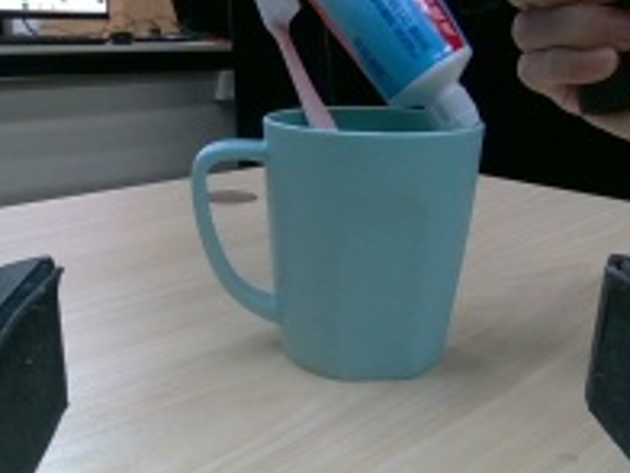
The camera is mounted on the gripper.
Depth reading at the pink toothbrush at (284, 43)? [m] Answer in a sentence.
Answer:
It's 0.319 metres away.
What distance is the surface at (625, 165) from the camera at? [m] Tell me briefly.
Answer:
1.203 metres.
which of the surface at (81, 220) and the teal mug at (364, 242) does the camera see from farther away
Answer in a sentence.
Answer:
The more distant is the surface at (81, 220).
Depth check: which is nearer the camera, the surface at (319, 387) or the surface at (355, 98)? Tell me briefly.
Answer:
Going with the surface at (319, 387).
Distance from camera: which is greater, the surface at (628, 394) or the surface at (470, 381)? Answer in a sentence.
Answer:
The farther one is the surface at (470, 381).
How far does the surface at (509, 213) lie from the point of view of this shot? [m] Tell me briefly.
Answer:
0.556 metres from the camera.
